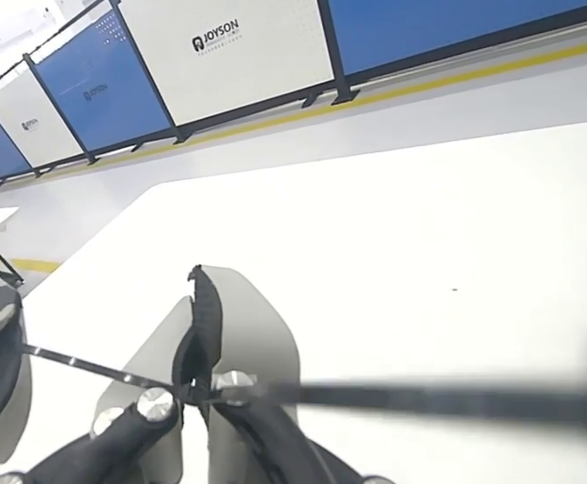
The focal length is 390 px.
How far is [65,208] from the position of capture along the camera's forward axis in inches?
101.77

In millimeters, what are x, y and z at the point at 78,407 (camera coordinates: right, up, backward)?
(-199, -154, -312)

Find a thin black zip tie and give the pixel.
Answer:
(93, 366)

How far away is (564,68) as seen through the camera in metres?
1.76

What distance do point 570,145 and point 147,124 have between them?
9.607 ft

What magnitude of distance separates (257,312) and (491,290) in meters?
0.24

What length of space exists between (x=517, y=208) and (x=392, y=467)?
9.20 inches

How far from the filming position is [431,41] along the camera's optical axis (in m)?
2.04

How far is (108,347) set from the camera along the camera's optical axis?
36.8 centimetres

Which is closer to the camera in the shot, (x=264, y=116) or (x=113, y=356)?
(x=113, y=356)

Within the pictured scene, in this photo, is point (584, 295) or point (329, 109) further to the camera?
point (329, 109)

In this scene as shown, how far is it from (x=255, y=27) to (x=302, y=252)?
7.133 feet

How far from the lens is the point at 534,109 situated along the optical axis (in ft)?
5.34

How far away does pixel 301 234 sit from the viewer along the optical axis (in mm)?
415

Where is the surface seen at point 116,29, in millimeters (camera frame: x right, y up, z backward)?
(-1137, 1322, -2473)

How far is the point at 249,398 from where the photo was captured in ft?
0.26

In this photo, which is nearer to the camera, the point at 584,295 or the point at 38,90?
the point at 584,295

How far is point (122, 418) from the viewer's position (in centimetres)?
7.0
